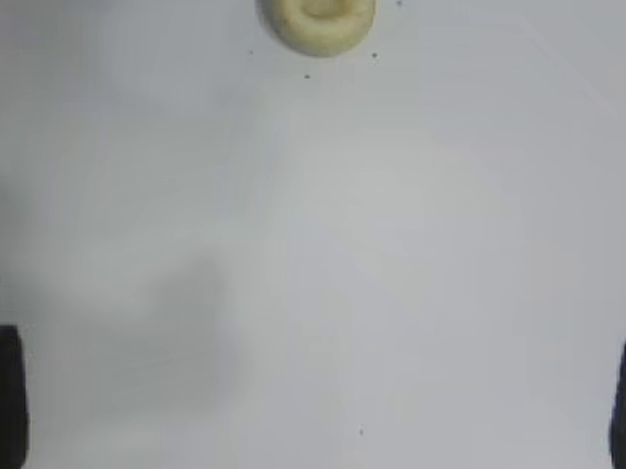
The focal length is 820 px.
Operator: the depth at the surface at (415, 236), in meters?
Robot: 0.388 m
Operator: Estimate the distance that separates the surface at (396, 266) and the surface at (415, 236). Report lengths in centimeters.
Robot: 1.8 cm
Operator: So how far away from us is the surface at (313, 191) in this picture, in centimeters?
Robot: 39.6 cm
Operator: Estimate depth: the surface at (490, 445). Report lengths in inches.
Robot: 14.1 in
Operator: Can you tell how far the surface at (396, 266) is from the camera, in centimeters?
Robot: 38.4 cm
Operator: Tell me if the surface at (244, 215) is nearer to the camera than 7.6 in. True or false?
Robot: False
